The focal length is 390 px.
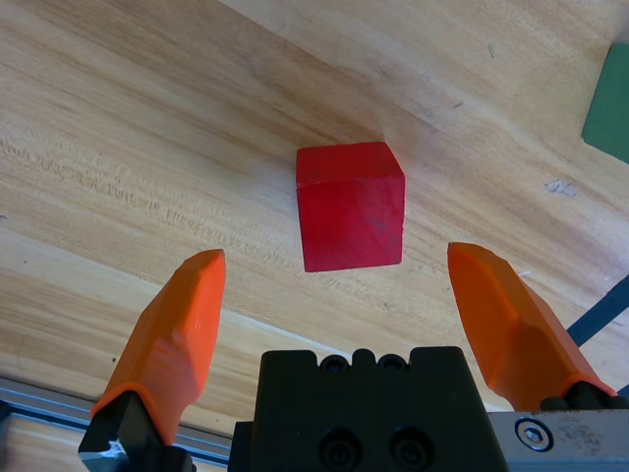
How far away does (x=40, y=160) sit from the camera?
0.172m

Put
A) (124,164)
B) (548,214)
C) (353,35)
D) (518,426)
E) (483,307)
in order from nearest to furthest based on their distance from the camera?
1. (518,426)
2. (483,307)
3. (353,35)
4. (124,164)
5. (548,214)

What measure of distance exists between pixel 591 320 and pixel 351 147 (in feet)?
0.629

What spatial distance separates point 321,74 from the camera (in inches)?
6.23

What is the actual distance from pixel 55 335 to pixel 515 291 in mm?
247

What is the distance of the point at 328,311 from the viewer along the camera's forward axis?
0.739 ft

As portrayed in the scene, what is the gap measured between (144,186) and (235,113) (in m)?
0.056

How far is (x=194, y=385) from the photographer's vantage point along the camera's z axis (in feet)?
0.341

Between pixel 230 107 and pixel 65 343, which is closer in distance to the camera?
pixel 230 107

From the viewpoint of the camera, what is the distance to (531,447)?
0.067 m

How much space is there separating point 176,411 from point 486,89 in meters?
0.166

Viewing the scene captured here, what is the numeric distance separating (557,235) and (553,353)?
141 mm

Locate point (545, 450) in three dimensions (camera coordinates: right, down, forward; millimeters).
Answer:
(40, 37, 66)

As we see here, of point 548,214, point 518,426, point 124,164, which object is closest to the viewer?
point 518,426

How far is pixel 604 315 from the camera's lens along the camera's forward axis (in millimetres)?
234

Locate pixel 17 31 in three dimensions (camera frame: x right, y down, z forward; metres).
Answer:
(-0.113, -0.079, 0.146)

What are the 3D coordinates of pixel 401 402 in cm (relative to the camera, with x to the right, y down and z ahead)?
(1.6, 2.9, 6.9)

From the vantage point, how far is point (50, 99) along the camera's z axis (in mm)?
159

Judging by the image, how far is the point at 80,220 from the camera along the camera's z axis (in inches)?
7.43

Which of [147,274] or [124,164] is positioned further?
[147,274]

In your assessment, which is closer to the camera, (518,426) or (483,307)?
(518,426)

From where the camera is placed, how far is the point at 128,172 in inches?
6.97

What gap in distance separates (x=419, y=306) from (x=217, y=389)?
0.473ft
